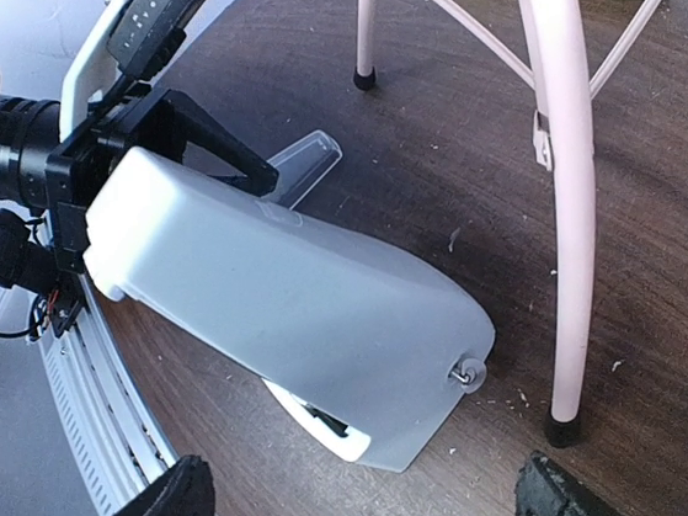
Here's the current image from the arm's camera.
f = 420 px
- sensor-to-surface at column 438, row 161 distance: 294mm.
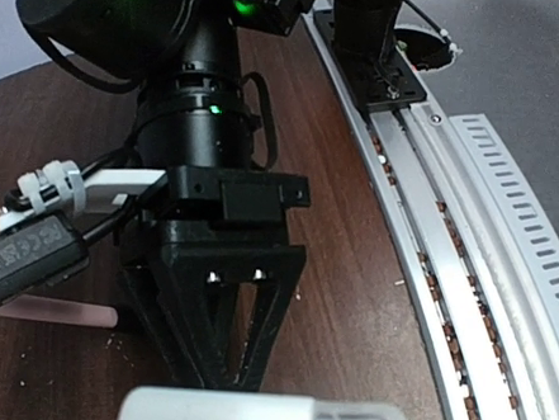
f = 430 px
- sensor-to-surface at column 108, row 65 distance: 164mm.
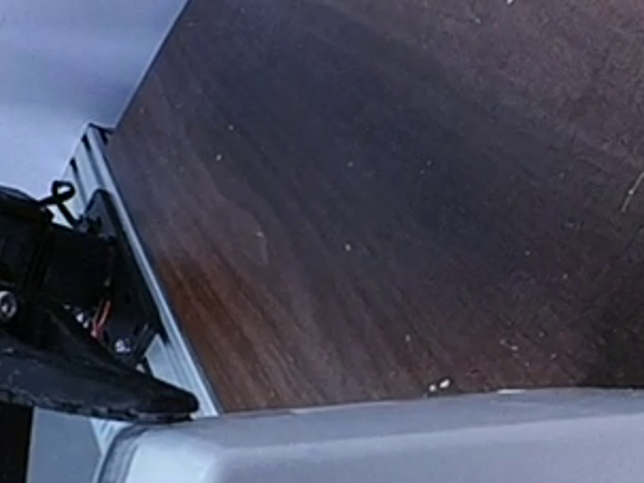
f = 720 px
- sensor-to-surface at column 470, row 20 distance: 359mm.
